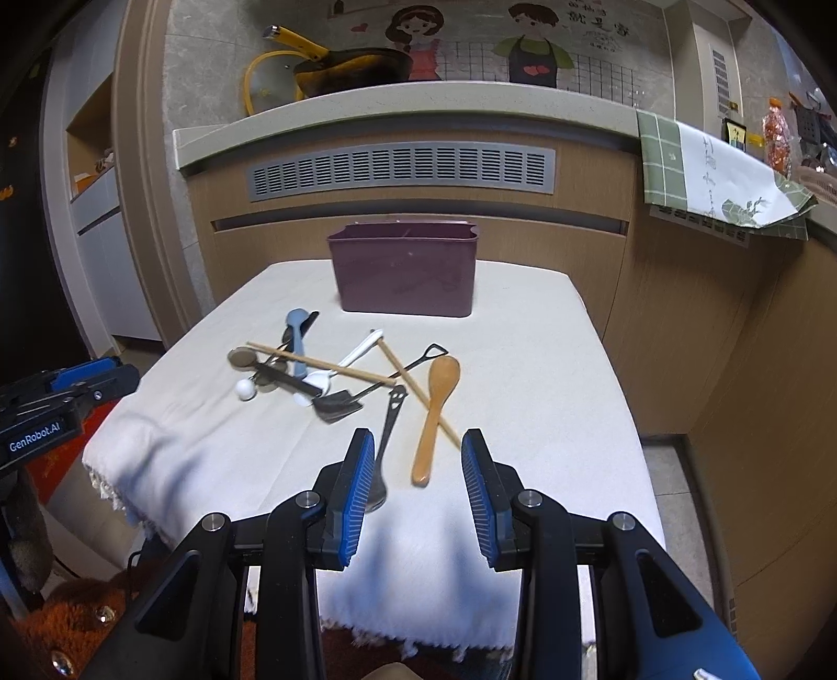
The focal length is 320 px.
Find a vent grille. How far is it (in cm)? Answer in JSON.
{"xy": [449, 163], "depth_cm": 47.3}
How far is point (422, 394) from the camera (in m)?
0.29
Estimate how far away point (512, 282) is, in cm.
49.4
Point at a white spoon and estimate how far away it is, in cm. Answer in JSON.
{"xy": [320, 378], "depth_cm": 30.9}
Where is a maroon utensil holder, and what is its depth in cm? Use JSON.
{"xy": [391, 268], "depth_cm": 38.3}
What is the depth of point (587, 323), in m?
0.39
